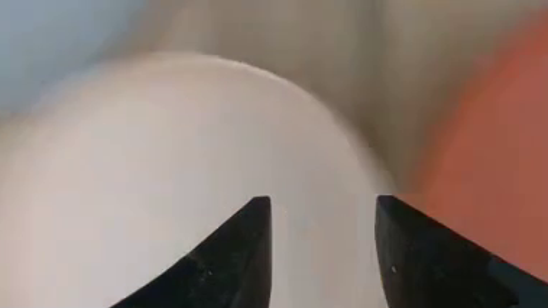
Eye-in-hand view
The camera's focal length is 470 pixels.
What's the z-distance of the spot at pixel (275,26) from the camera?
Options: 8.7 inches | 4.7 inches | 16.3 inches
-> 8.7 inches
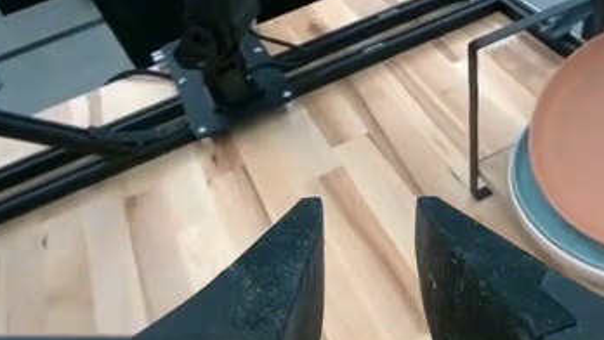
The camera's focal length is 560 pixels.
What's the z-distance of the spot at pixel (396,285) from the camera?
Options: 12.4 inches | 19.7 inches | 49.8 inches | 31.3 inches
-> 19.7 inches
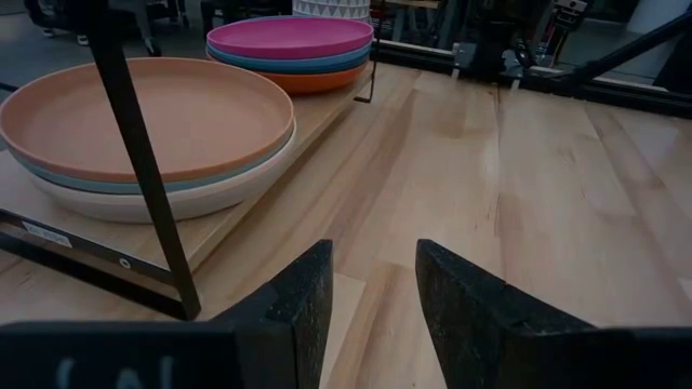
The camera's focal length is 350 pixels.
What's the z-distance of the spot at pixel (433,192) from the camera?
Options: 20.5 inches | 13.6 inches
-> 13.6 inches
